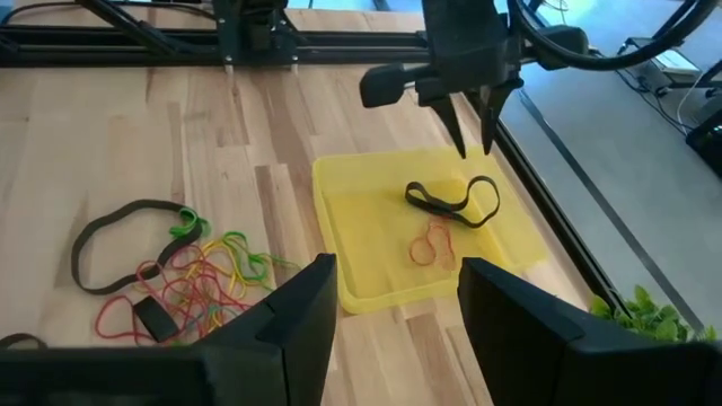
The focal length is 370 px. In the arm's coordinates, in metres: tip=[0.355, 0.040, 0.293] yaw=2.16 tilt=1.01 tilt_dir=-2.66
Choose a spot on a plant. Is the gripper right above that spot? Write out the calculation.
Plant: pixel (652, 321)
Where the gripper would land: below the picture
Error right in the picture ≈ 0.320 m
Error up in the picture ≈ 0.074 m
Picture right, in the arm's axes = (cos(yaw), sin(yaw)) = (cos(2.16), sin(2.16)) = (-0.556, 0.831)
Picture up, in the arm's axes = (-sin(yaw), cos(yaw)) = (-0.831, -0.556)
Move = error right × picture right + error up × picture up = 0.320 × (-0.556, 0.831) + 0.074 × (-0.831, -0.556) = (-0.239, 0.225) m
Goal = tip + move = (0.355, 0.040) + (-0.239, 0.225) = (0.116, 0.265) m
Distance to move = √((-0.239)² + 0.225²) = 0.328 m
Lined up (within 0.02 m)? 0.328 ≥ 0.02, so no
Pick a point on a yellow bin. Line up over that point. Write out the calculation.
Yellow bin: pixel (372, 224)
Where the gripper would land: below the picture
Error right in the picture ≈ 0.044 m
Error up in the picture ≈ 0.216 m
Picture right, in the arm's axes = (cos(yaw), sin(yaw)) = (cos(2.16), sin(2.16)) = (-0.556, 0.831)
Picture up, in the arm's axes = (-sin(yaw), cos(yaw)) = (-0.831, -0.556)
Move = error right × picture right + error up × picture up = 0.044 × (-0.556, 0.831) + 0.216 × (-0.831, -0.556) = (-0.204, -0.084) m
Goal = tip + move = (0.355, 0.040) + (-0.204, -0.084) = (0.151, -0.044) m
Distance to move = √((-0.204)² + (-0.084)²) = 0.221 m
Lined up before moving (within 0.02 m)? 0.221 ≥ 0.02, so no
